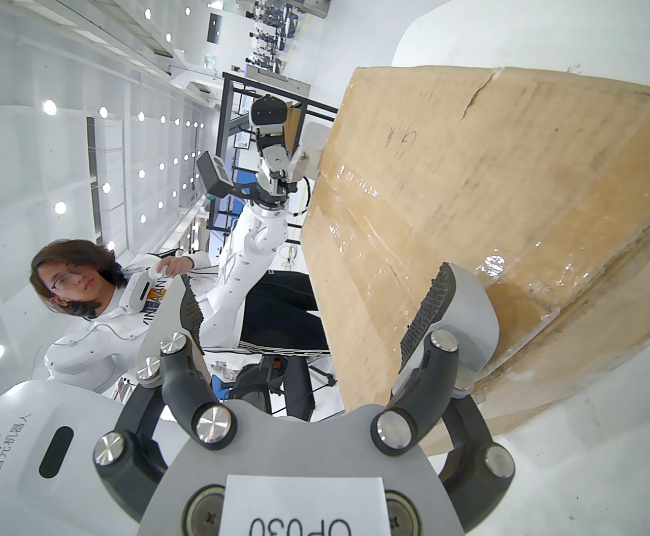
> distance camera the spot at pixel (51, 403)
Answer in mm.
322 millimetres
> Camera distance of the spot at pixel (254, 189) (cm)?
41.6 centimetres
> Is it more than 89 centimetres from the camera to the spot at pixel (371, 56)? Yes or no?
yes
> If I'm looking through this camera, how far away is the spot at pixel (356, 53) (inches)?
91.7 inches
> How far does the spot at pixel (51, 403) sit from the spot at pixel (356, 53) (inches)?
125.2 inches
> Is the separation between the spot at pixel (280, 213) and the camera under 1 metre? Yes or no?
yes
